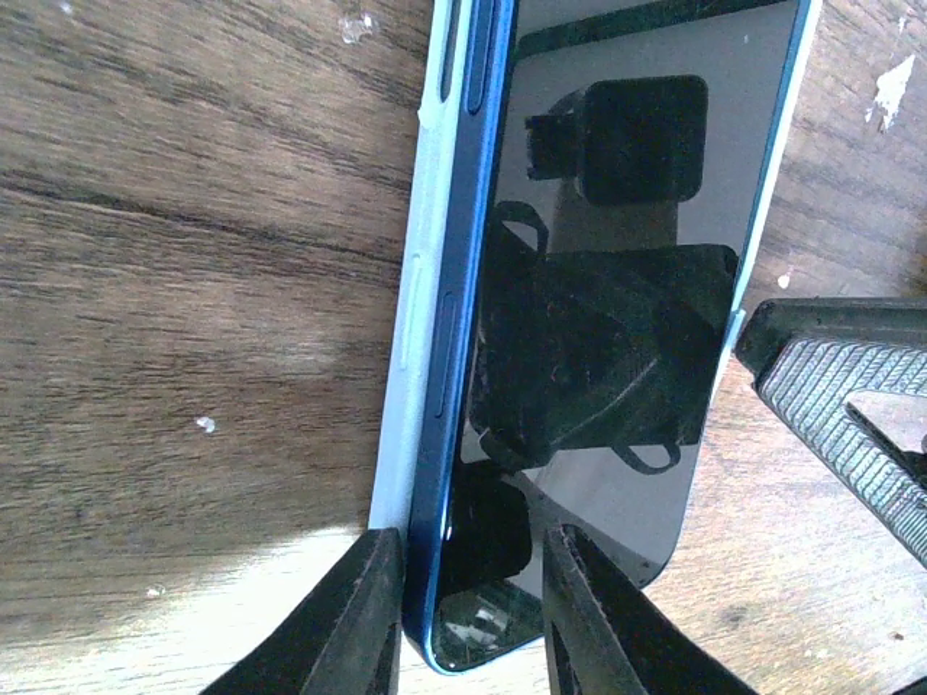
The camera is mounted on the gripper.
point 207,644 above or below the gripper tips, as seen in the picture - below
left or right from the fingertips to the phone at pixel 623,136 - right
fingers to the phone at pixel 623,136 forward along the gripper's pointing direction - 0.023 metres
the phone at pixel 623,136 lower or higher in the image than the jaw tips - higher
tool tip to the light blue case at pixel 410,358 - 0.036 metres
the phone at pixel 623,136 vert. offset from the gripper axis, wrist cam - up by 0.065 metres
